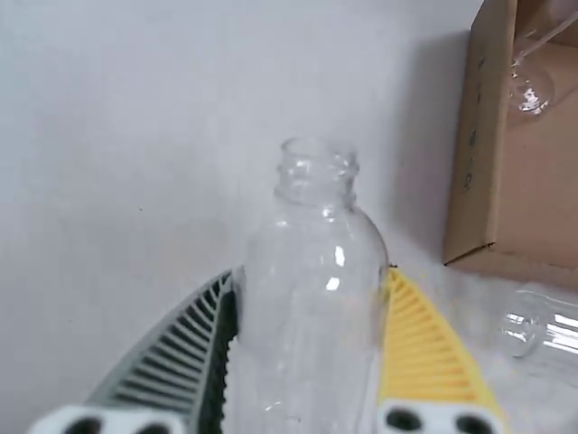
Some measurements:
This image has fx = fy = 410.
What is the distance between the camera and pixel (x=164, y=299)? 0.203 m
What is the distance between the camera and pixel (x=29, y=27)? 0.257 m
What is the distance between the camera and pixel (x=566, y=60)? 0.235 m
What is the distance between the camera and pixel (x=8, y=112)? 0.239 m
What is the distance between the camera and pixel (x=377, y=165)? 0.217 m
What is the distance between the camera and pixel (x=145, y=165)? 0.223 m
